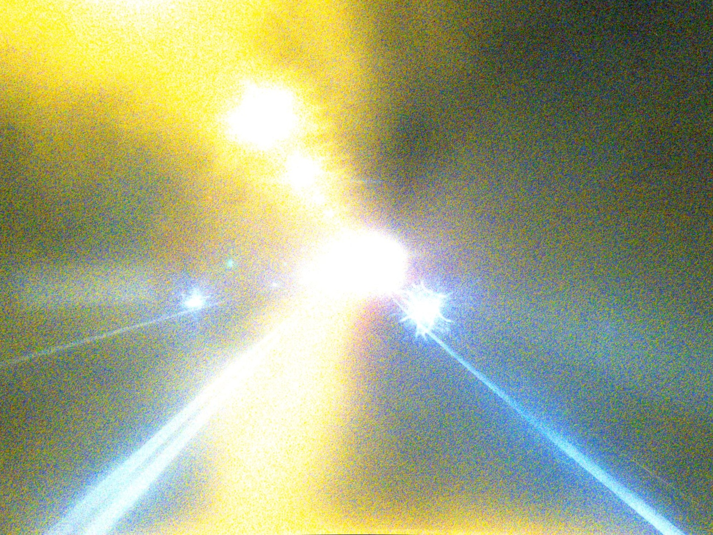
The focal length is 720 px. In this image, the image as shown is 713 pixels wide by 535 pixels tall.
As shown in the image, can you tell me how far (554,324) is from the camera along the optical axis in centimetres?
1252

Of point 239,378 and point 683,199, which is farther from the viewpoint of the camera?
point 239,378

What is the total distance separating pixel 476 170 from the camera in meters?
19.5

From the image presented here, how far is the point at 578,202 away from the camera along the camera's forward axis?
11.5m

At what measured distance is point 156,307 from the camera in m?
22.7

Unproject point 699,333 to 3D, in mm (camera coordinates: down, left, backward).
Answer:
(636, -3499, -7332)

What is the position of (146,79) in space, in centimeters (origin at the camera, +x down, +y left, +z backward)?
(-359, 420, -1440)

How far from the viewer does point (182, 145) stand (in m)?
21.1

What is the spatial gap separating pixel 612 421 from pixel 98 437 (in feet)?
14.9

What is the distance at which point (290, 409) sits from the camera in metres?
7.52

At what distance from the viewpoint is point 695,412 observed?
688 centimetres

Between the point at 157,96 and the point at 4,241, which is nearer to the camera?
the point at 157,96

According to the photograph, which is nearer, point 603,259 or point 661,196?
point 661,196

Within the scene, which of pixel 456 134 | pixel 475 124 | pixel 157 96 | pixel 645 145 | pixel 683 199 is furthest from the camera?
pixel 456 134

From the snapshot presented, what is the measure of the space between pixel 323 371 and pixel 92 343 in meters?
5.71

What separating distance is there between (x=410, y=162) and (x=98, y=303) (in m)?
11.7

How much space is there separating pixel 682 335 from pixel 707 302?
0.52 meters

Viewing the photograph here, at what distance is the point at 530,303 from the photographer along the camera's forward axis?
14185 millimetres

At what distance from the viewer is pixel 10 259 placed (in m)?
19.7

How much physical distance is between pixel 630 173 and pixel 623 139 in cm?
52

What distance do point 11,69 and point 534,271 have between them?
34.9 feet

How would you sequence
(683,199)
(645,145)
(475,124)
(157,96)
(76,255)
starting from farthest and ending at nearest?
(76,255)
(475,124)
(157,96)
(645,145)
(683,199)

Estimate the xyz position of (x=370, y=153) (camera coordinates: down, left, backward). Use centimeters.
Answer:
(-363, -45, -2401)
